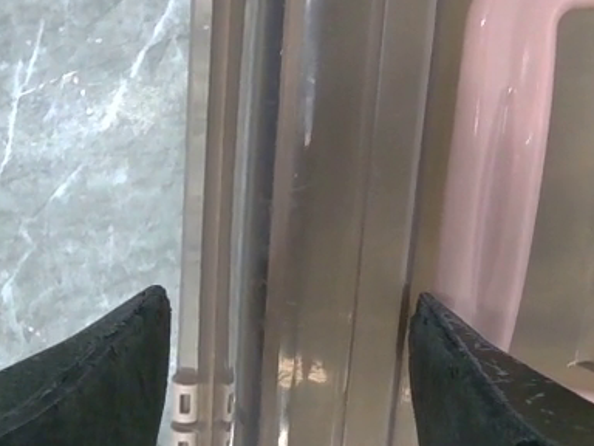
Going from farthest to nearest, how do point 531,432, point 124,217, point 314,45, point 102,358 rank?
point 124,217
point 314,45
point 102,358
point 531,432

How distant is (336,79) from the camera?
0.432ft

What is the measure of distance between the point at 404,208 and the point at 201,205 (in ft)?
0.729

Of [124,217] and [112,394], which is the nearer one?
[112,394]

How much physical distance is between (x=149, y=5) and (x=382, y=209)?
232mm

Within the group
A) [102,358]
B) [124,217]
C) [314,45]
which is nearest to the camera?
[102,358]

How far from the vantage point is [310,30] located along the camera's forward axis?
13.0 centimetres

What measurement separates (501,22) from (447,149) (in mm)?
27

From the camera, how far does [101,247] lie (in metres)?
0.350

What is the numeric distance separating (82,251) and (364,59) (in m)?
0.256

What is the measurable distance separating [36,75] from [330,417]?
0.254 meters

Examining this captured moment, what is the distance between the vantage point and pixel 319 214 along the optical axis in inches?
5.38

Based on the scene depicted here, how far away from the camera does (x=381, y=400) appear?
0.476ft

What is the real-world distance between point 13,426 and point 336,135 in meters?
0.081

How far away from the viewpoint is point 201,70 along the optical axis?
13.17 inches

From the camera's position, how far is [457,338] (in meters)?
0.110

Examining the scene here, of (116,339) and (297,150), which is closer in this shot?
(116,339)

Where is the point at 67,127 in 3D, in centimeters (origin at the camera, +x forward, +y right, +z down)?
(33.5, -11.4, -4.7)

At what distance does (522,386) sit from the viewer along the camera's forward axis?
0.091 meters

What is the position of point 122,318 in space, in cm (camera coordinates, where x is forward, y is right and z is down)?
(12.2, -3.2, 1.7)

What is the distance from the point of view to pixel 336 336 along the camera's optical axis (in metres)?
0.142

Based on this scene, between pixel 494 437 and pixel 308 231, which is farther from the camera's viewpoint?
pixel 308 231

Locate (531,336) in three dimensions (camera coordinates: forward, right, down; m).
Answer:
(0.149, 0.053, 0.026)
